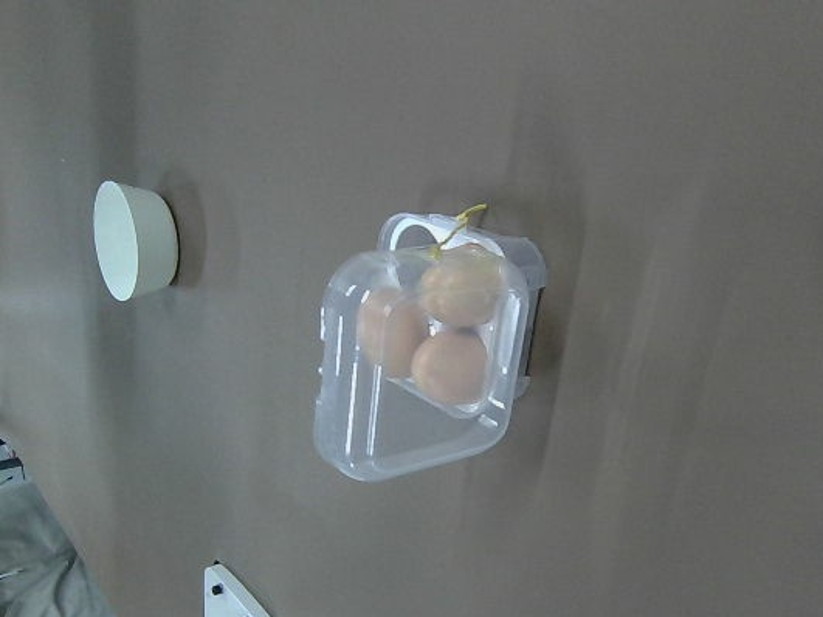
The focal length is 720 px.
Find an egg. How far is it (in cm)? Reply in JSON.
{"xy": [451, 357], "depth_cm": 31.1}
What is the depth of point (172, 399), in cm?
79.7
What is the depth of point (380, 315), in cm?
28.2
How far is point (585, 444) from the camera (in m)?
0.383
